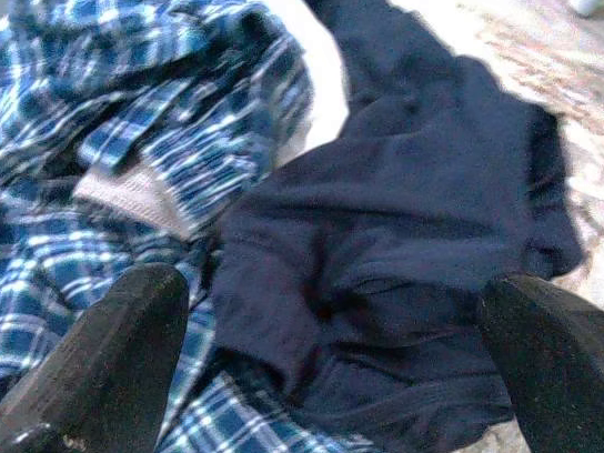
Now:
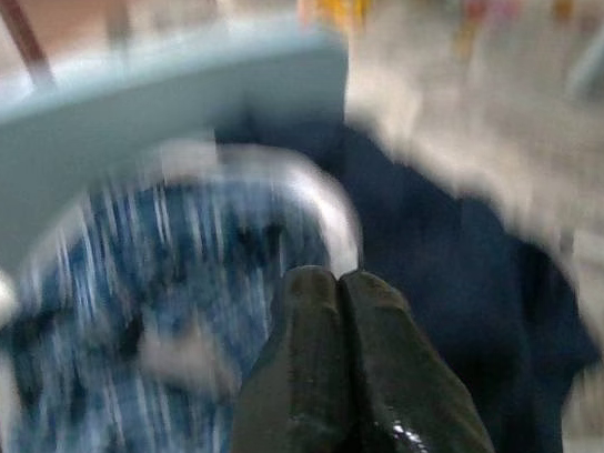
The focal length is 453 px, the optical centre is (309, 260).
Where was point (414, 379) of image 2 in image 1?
on the gripper
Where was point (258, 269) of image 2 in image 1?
[230, 88]
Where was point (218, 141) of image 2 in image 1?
out of view
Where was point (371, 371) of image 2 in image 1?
on the gripper
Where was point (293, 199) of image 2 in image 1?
[278, 14]
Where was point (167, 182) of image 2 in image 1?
out of view
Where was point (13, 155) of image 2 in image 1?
out of view
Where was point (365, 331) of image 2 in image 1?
on the gripper
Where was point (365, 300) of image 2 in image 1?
on the gripper
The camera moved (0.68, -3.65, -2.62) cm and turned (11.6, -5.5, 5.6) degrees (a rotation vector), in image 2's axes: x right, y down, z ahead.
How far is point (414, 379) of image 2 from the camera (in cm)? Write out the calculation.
In image 1: it moves with the camera, so can't triangulate
Depth ≈ 6.1 cm
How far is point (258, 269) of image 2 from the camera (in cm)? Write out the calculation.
In image 1: (230, 88)
Lens distortion: small
Without the rotation = (230, 88) rotated by (-11.6, 5.5, -5.6) degrees = (266, 194)
Shift in y = 194 − 269 = -75 px
Pixels from centre = 194 − 260 = -66 px
Depth = (focal length × move down − pixels from centre × move ahead) ÷ shift = (453 × (-3.65) − (-66) × (-2.62)) ÷ (-75) = (-1653.45 − 172.92) ÷ (-75) = -1826.37 ÷ (-75) = 24.4 cm
